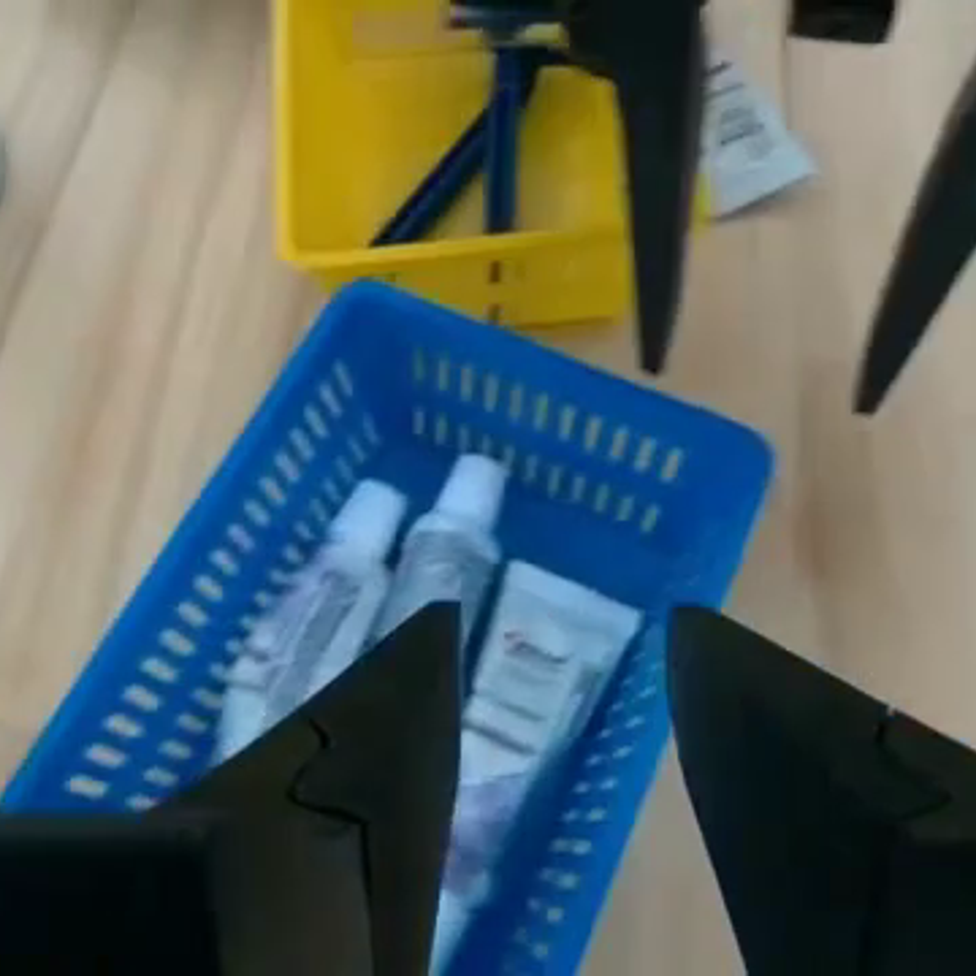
[request] Sideways adjustment for the yellow bin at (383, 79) (centimetres)? Positive means right.
[reply] -5
[request] How much more forward travel do the fingers need to be level with the yellow bin (centimetres)?
[reply] 26
